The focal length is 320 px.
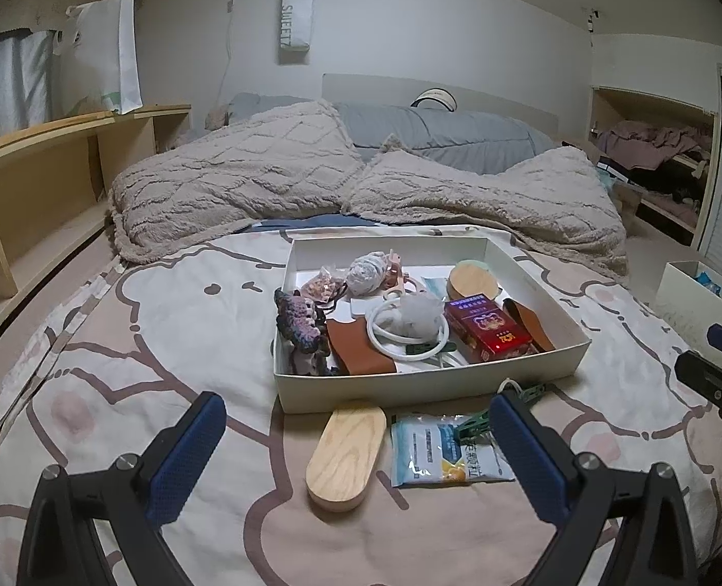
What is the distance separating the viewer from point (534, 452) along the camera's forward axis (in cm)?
7.1

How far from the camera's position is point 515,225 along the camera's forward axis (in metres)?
0.57

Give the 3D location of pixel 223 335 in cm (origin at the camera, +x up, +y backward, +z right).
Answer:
(-4.6, -32.2, -15.1)

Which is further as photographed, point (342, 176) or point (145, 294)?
point (342, 176)

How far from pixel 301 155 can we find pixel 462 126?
56.9 cm

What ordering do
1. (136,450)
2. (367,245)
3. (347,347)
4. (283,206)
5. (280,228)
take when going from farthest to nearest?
(283,206) → (280,228) → (367,245) → (347,347) → (136,450)

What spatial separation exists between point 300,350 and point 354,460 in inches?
4.20

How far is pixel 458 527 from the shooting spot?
0.540ft

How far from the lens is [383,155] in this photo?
87.3 centimetres

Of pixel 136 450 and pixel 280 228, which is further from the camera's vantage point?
pixel 280 228

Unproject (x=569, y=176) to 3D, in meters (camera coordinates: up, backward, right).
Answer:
(0.296, -0.630, 0.526)

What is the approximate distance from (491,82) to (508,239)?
1043 mm

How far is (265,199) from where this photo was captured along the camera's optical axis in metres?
0.63

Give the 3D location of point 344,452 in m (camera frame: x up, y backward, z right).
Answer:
(-0.112, -0.202, -0.011)

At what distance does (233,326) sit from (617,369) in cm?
47.5

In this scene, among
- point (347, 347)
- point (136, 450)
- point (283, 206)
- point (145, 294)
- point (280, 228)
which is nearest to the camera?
point (136, 450)

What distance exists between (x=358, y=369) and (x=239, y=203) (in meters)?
0.47

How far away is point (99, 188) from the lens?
31.47 inches

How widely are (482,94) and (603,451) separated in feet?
4.70

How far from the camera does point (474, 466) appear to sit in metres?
0.20

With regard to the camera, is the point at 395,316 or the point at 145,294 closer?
the point at 395,316

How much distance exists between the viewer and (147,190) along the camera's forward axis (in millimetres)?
487

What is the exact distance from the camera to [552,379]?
279 millimetres
